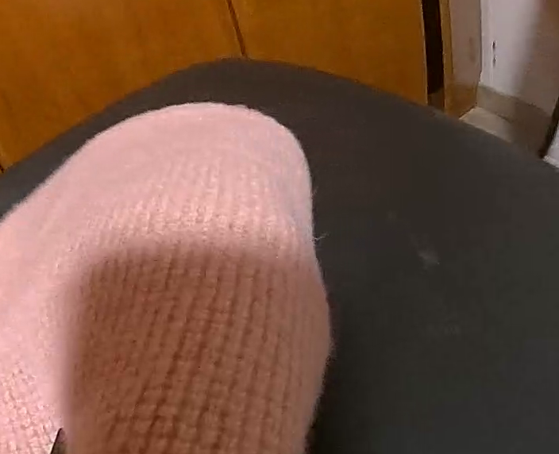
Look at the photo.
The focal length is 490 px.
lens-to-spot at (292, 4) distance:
72.7 centimeters
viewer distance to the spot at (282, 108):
39.7 centimeters
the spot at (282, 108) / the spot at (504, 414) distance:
28.9 centimeters
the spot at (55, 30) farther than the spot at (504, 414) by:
34.6 centimeters
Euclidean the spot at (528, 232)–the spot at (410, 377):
12.2 centimeters
